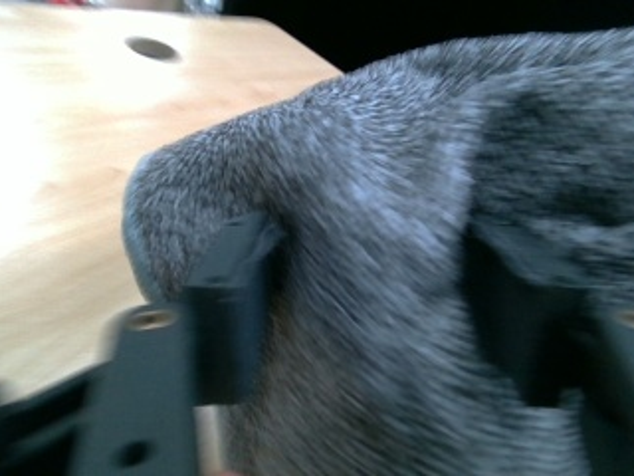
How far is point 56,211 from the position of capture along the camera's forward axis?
237 millimetres

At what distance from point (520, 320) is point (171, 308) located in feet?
0.201

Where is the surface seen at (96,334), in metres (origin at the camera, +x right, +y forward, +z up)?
(-0.100, 0.195, -0.043)

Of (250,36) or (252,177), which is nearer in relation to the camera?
(252,177)

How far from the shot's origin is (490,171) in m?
0.093

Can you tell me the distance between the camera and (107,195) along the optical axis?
0.852 ft

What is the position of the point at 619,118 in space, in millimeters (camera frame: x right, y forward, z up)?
(60, 84, 24)

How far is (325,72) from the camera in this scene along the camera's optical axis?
0.561m

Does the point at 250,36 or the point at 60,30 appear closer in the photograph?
the point at 60,30

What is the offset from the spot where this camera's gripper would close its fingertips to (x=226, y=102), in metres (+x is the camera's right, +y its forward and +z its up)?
(-0.095, 0.289, 0.134)

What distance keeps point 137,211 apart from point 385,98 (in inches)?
3.17

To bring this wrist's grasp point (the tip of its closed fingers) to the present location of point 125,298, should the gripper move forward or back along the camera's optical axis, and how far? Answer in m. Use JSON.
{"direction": "forward", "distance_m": 0.100}

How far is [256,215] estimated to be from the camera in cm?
10.2

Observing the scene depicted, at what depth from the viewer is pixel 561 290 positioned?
2.78 inches

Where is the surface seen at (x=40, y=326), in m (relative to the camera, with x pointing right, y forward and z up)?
(-0.121, 0.189, -0.039)

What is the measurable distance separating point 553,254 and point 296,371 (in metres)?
0.057

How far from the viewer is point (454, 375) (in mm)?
85

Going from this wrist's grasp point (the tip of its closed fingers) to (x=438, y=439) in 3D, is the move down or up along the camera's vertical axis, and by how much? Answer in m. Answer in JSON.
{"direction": "down", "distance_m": 0.032}

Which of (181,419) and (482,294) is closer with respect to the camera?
(181,419)

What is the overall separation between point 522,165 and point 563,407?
0.158 ft

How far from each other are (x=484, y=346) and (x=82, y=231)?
0.721ft

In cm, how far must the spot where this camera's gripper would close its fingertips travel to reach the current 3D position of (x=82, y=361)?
14.0

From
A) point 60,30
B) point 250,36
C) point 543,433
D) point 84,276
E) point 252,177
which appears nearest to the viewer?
point 543,433

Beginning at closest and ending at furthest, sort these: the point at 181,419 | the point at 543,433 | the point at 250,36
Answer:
the point at 181,419 → the point at 543,433 → the point at 250,36

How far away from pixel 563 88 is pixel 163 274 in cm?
10.9

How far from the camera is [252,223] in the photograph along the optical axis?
0.320 ft

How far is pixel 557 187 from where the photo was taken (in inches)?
3.48
